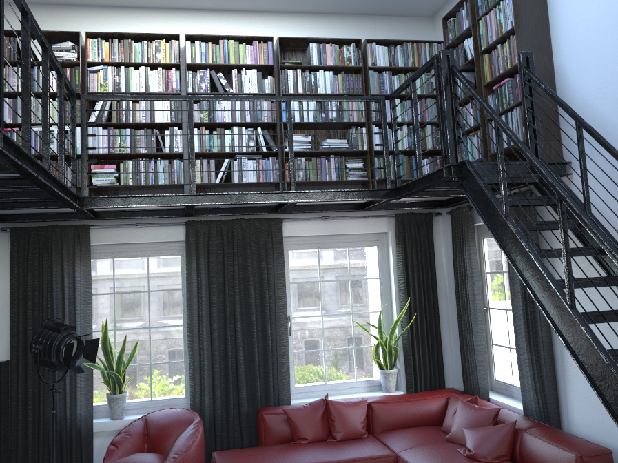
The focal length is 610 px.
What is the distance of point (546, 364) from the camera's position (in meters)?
4.72

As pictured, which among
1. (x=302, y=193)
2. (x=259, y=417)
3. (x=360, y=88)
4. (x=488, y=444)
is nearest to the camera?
(x=488, y=444)

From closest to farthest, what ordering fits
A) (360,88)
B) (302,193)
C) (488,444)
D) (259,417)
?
(488,444) < (302,193) < (259,417) < (360,88)

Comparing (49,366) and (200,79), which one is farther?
(200,79)

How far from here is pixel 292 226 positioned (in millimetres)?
6080

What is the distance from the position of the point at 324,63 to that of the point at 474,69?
4.80 feet

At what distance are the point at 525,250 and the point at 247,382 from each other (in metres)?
3.19

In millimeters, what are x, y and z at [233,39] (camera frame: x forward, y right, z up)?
(5898, -742, 1879)

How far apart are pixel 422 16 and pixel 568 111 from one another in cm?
308

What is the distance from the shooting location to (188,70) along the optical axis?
5.88m

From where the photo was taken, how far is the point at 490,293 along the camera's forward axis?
595cm

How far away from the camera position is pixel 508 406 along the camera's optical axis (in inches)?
211

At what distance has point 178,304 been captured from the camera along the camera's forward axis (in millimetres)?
5934

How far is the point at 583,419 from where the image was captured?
4.44m

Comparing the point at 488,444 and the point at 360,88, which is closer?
the point at 488,444

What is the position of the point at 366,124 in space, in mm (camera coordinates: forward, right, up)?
(6021, 574, 1063)

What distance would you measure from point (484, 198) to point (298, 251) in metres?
2.62

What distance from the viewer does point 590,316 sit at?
3167 mm

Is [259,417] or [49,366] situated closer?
[49,366]

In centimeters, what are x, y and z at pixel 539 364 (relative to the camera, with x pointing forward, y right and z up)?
(475, 176, -102)

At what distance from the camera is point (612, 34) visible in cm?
392

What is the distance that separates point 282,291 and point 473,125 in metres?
2.34

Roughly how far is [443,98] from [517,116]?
0.68 m
